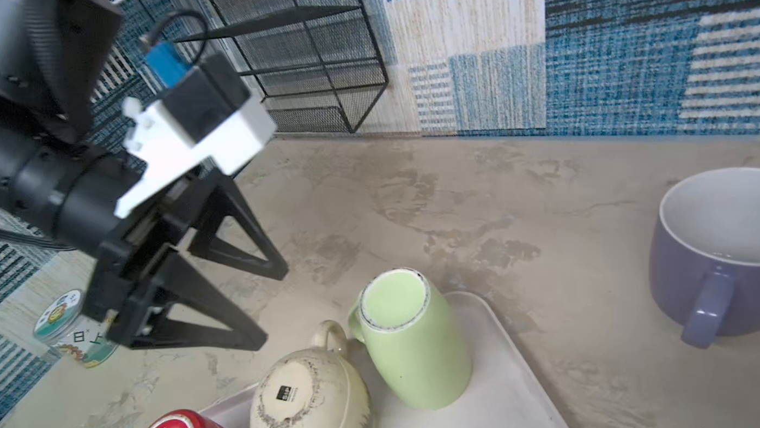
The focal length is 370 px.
Q1. Scanning the image column by column from left to right, which do you reach first, the green mug seen at [400, 319] or the purple mug seen at [752, 228]?
A1. the green mug

Q2. If the image is covered over from the bottom upward, is the green mug seen at [400, 319] hidden before the purple mug seen at [752, 228]?
A2. yes

